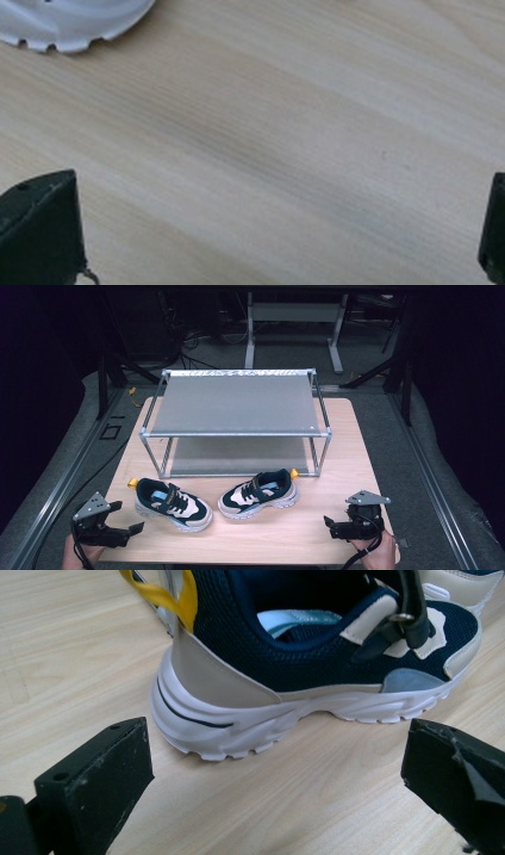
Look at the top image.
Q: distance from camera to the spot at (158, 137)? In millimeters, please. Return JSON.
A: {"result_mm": 172}
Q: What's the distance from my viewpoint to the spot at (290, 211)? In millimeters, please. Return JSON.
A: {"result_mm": 160}
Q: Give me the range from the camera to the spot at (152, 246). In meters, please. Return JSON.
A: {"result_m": 0.152}
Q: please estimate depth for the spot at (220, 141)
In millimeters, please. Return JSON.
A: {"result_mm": 172}
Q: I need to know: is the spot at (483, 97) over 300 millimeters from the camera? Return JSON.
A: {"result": false}
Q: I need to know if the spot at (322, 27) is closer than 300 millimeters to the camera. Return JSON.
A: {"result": true}
